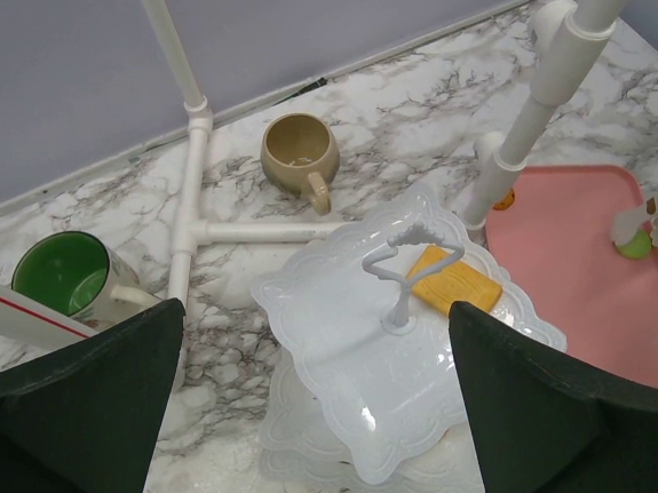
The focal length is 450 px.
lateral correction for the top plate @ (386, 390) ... Right.
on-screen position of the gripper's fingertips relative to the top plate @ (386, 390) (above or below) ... Above.
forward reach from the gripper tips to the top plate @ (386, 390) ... 3.0 cm.
